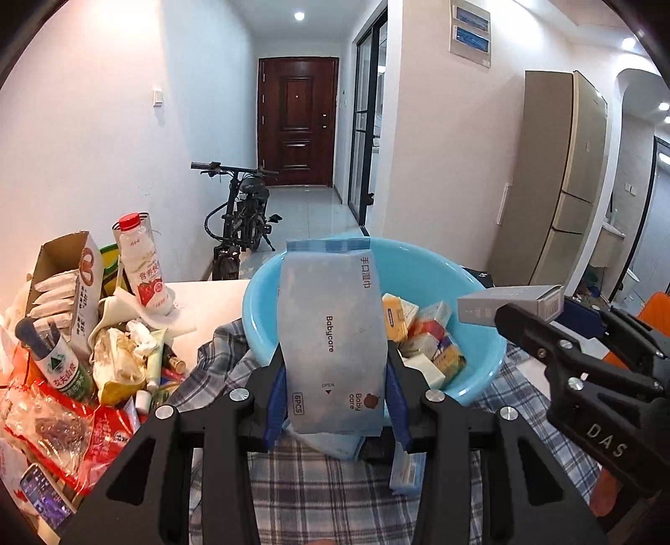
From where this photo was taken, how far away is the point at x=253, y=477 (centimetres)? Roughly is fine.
21 cm
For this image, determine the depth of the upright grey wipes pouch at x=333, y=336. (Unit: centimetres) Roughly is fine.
10 cm
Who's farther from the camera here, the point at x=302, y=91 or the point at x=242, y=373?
the point at x=302, y=91
